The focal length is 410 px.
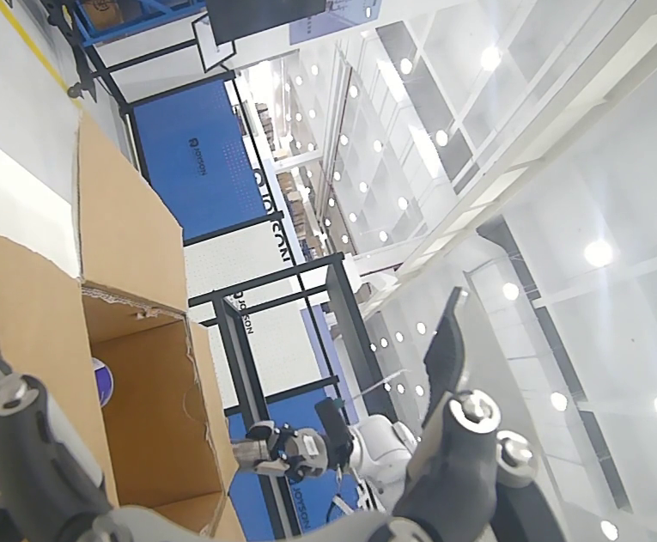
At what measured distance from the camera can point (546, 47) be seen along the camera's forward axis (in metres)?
4.556

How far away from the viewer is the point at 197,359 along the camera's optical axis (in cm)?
52.3

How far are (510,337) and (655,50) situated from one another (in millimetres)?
3451

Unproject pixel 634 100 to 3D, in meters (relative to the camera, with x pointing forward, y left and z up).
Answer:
(4.660, -3.153, 1.767)

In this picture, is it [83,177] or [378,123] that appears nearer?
[83,177]

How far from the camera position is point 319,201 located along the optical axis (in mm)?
5805

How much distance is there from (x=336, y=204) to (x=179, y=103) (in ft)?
9.681

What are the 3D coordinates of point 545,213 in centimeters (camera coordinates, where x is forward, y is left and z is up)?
(533.7, -256.1, 68.4)

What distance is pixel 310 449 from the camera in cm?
66.6

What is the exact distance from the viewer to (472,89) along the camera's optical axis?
5.100 metres

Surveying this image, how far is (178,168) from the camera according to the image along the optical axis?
3.329 metres

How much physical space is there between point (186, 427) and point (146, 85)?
3.713 m

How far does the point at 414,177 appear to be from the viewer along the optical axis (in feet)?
19.306

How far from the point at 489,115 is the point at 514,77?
1.478 feet

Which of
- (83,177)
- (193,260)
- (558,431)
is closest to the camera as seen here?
(83,177)

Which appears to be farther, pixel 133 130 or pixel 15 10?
pixel 133 130

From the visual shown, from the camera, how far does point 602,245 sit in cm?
486.8
